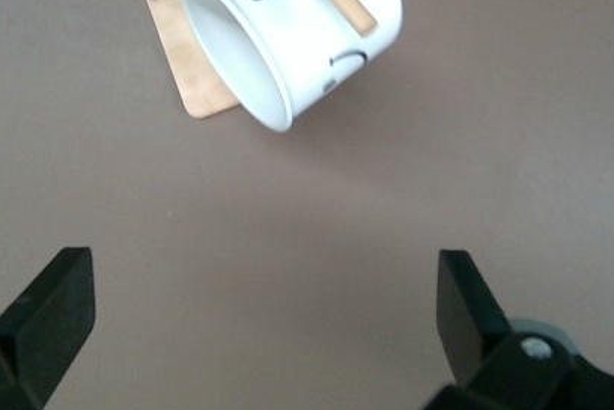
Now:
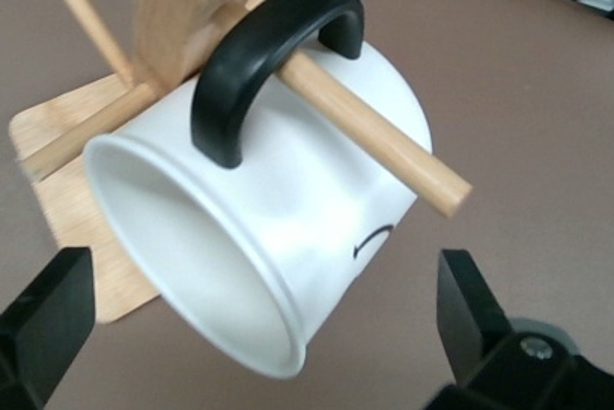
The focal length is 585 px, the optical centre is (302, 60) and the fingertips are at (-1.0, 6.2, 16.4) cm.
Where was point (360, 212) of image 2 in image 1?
[337, 38]
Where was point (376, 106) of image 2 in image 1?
out of view
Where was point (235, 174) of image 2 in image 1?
[258, 4]
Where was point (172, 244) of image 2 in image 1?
[227, 46]
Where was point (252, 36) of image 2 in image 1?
out of view
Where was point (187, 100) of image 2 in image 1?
out of view
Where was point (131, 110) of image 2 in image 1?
out of view
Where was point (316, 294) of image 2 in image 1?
[301, 81]
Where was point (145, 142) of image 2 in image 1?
out of view
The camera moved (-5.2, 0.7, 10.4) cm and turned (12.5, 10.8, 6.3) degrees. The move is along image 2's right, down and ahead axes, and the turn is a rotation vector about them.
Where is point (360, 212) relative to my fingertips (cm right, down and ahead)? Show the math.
Same point in image 1: (337, 38)
Lens distortion: small
Without the rotation = (337, 38) rotated by (-12.5, -10.8, -6.3) degrees = (230, 170)
Shift in x = 230 - 360 = -130 px
Pixels from centre = 230 - 302 = -72 px
Depth = (focal length * move right - pixels from centre * move ahead) / shift = (585 * (-5.2) - (-72) * 10.4) / (-130) = (-3042 - (-748.8)) / (-130) = -2293.2 / (-130) = 17.6 cm
Right of the camera = (x - centre x) * depth / focal length = (360 - 302) * 17.6 / 585 = 1.7 cm
Down from the camera = (y - centre y) * depth / focal length = (212 - 60) * 17.6 / 585 = 4.6 cm
From the fingertips = (right, down, depth) - fingertips = (1.7, 4.6, 17.6) - (-1.0, 6.2, 16.4) = (2.7, -1.6, 1.2) cm
Between the fingers? maybe
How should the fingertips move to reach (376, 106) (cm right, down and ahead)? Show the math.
Same point in image 1: out of view, so can't triangulate
Estimated depth: about 18.9 cm
Right of the camera = (x - centre x) * depth / focal length = (376 - 302) * 18.9 / 585 = 2.4 cm
Down from the camera = (y - centre y) * depth / focal length = (106 - 60) * 18.9 / 585 = 1.5 cm
From the fingertips = (right, down, depth) - fingertips = (2.4, 1.5, 18.9) - (-1.0, 6.2, 16.4) = (3.4, -4.7, 2.5) cm
Between the fingers? no
